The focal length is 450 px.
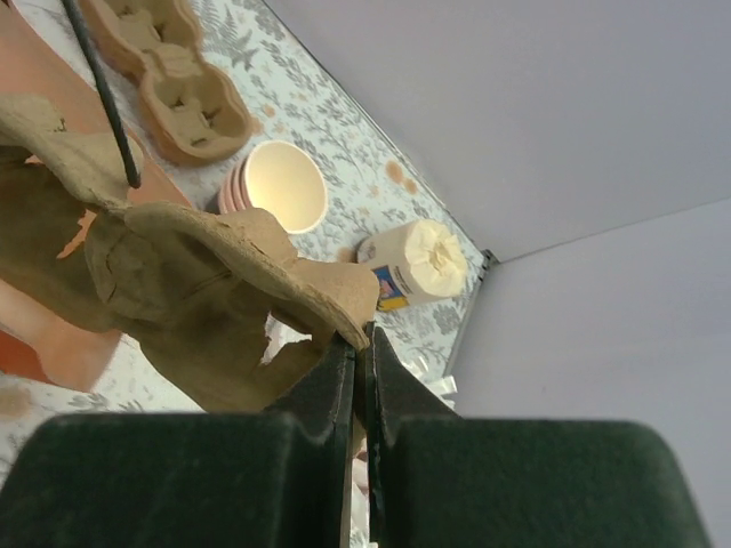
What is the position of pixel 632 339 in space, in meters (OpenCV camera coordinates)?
(0.348, 0.079, 0.581)

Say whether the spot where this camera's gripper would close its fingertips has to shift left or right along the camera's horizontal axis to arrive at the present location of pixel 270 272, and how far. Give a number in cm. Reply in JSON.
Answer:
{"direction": "left", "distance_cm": 2.4}

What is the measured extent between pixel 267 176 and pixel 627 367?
49.1 centimetres

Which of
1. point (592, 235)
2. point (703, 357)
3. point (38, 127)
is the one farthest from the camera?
point (592, 235)

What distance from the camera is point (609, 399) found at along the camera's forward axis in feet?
1.801

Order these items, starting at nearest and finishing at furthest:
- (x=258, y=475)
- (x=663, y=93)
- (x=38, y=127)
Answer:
(x=258, y=475) < (x=38, y=127) < (x=663, y=93)

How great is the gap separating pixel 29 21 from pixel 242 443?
1.947 ft

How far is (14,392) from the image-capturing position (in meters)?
0.376

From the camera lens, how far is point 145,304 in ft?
0.544

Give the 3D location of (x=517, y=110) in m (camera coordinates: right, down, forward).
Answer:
(0.224, -0.249, 0.657)

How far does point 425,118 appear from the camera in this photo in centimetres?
72.5

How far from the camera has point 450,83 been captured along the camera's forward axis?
667 mm

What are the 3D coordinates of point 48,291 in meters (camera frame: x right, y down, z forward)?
(-0.140, 0.006, 0.196)

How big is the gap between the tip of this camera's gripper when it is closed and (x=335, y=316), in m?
0.032

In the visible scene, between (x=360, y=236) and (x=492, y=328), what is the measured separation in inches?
11.52

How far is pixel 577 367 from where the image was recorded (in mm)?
609

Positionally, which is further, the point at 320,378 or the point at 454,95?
the point at 454,95

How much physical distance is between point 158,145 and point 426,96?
0.405m

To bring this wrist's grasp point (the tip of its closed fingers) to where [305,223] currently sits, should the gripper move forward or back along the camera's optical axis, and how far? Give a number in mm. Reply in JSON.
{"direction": "forward", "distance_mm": 268}

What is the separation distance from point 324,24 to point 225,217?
65.6cm

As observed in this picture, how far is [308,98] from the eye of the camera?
0.666 meters

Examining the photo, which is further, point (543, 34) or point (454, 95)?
point (454, 95)

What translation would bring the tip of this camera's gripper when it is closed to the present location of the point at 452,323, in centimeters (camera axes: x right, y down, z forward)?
(14.9, 5.7, 61.4)

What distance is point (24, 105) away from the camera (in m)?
0.148

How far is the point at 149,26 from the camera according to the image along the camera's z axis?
497 mm

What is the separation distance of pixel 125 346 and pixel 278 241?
1.242 feet

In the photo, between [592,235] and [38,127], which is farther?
[592,235]
